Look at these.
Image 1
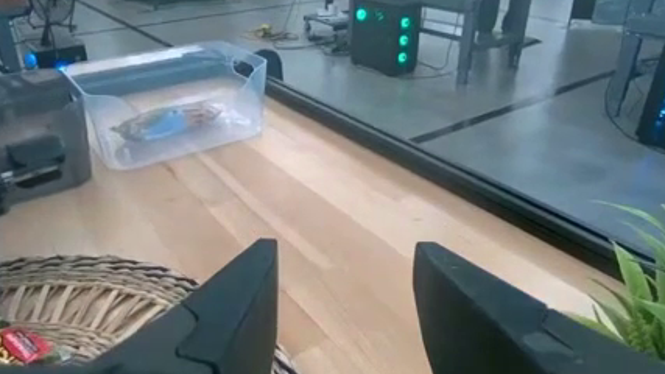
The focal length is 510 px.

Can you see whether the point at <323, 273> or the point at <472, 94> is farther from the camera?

point at <472, 94>

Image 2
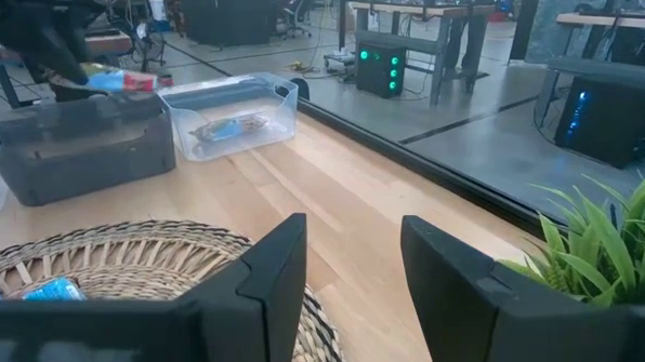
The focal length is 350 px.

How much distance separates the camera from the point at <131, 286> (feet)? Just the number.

0.9

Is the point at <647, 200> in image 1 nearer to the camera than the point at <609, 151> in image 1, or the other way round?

point at <647, 200> in image 1

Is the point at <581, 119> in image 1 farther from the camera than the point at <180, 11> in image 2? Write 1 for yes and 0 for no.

0

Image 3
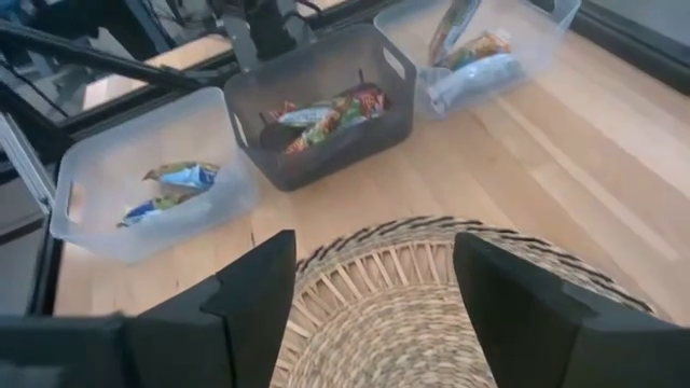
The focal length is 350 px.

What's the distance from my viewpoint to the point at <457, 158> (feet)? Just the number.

1.2

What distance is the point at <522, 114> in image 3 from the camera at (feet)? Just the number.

1.3

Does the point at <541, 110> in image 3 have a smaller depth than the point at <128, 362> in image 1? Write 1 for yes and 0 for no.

0

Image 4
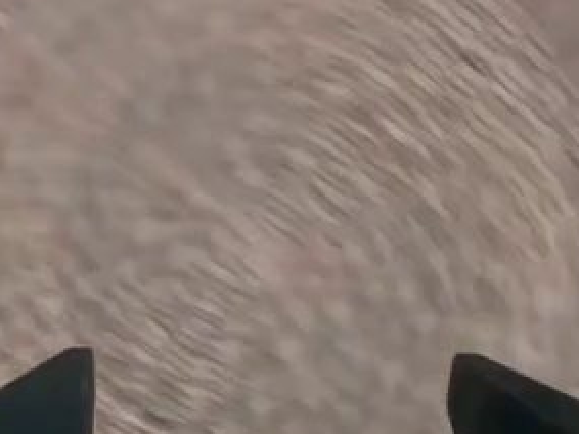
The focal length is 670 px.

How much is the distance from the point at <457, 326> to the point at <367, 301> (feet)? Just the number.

0.1

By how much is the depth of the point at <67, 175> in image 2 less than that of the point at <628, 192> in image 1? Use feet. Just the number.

5.8

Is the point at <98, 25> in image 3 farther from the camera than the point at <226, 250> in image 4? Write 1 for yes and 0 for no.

1

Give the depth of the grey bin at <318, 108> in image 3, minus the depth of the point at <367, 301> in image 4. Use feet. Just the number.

0.5

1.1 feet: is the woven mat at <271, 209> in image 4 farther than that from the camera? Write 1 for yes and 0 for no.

0

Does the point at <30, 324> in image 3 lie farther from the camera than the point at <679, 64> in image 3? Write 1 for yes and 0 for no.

0

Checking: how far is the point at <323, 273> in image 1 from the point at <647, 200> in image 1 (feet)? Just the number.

7.2

